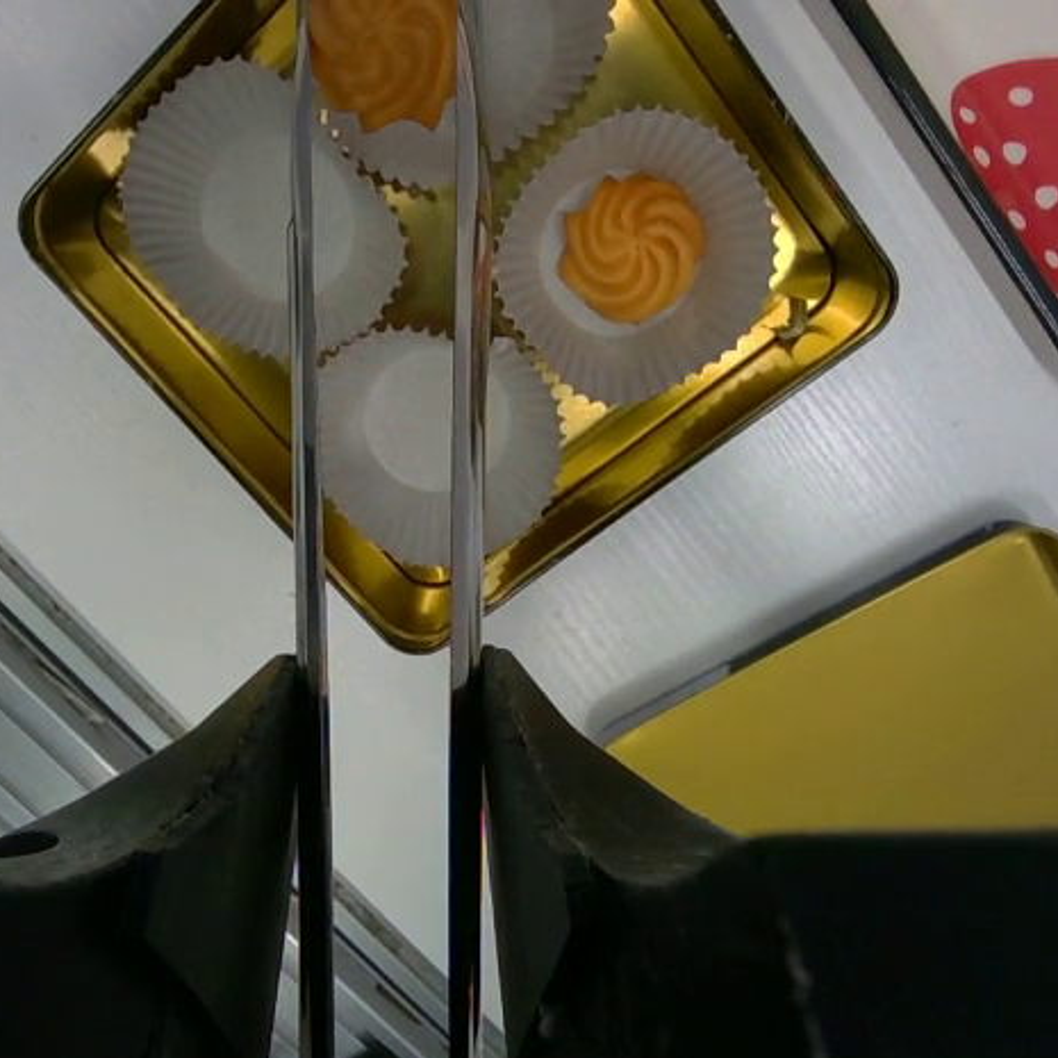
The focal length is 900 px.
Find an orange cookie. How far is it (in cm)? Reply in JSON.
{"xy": [635, 240], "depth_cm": 25.6}
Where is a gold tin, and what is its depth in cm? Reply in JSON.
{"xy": [676, 58], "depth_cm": 25.0}
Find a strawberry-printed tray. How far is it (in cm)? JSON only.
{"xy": [1025, 92], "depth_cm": 24.5}
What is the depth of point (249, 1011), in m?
0.089
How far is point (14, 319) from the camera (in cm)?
30.5
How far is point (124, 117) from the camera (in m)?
0.236
